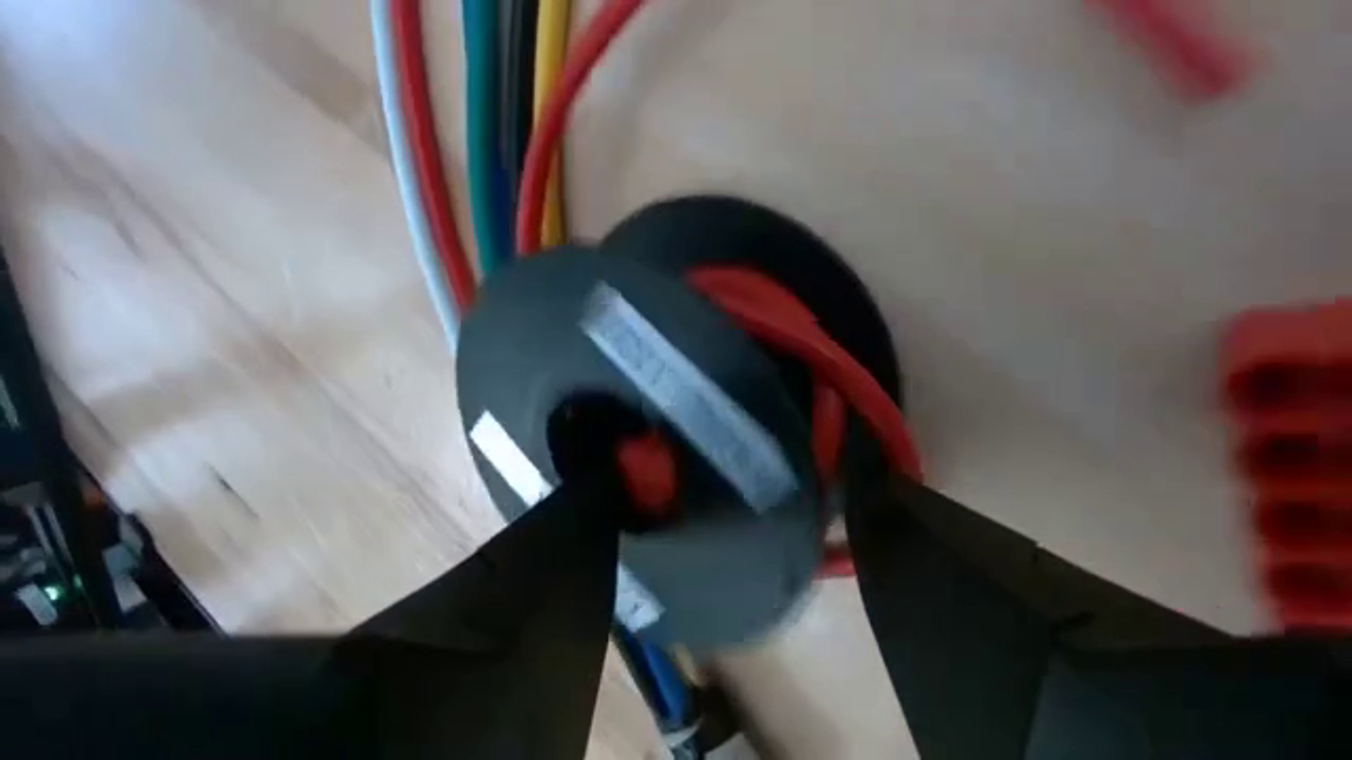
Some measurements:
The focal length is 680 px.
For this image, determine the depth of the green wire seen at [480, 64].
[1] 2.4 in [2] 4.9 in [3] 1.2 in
[2]
